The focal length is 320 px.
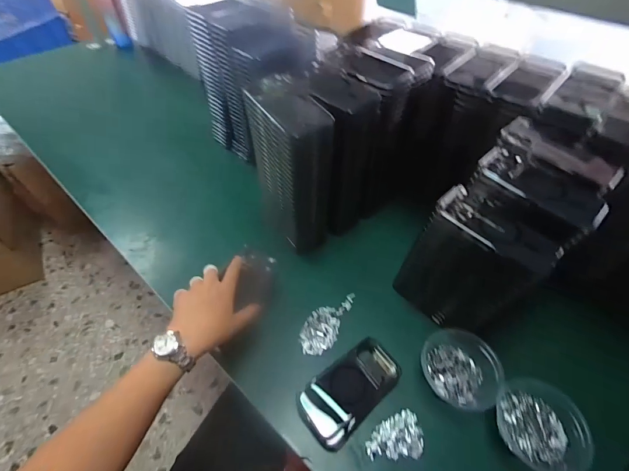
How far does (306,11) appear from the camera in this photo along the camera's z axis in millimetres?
1813

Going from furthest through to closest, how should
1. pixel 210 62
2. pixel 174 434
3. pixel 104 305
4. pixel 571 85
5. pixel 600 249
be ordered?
1. pixel 104 305
2. pixel 174 434
3. pixel 210 62
4. pixel 600 249
5. pixel 571 85

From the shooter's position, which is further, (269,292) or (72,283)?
(72,283)

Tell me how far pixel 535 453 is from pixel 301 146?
52.1 cm

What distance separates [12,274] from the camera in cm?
139.9

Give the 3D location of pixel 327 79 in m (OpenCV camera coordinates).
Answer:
(0.021, -0.251, 0.522)

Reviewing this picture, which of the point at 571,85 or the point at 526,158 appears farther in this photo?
the point at 571,85

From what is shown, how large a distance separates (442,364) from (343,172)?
13.74 inches

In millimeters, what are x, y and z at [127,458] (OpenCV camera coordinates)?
(-199, 238, 345)

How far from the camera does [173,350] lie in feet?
1.20

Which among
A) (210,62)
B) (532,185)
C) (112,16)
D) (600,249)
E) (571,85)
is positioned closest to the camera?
(532,185)

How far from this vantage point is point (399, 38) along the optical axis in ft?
2.20

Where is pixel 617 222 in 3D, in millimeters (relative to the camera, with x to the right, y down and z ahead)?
(560, -23, 601)

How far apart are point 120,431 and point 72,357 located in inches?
47.88

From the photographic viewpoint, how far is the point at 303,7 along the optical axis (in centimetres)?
180.1

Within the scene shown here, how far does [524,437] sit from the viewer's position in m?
0.45

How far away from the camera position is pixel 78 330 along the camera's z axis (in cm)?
135.1

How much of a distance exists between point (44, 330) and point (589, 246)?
182.9cm

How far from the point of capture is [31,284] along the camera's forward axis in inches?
58.04

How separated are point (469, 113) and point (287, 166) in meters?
0.39

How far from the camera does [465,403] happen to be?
1.535ft

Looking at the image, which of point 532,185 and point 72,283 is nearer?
point 532,185

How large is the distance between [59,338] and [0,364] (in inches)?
7.94
